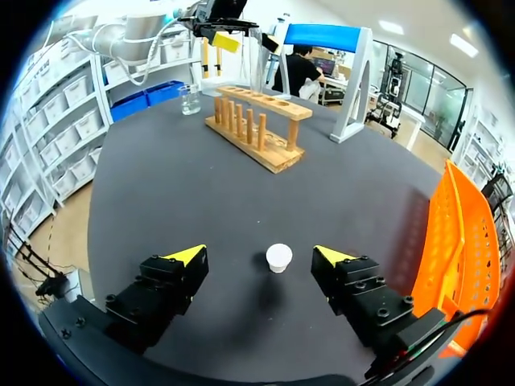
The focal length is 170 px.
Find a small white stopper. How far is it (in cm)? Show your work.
Pixel: (279, 258)
Edge pixels: (265, 258), (292, 258)
Size in the image = 292 - 265 = 27 px
Actual size ≈ 2.2 cm
Distance = focal length * actual size / size in the image = 170 * 2.2 / 27 = 13.9 cm
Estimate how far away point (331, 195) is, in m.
0.216
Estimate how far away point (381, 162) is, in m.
0.281
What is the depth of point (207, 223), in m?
0.184
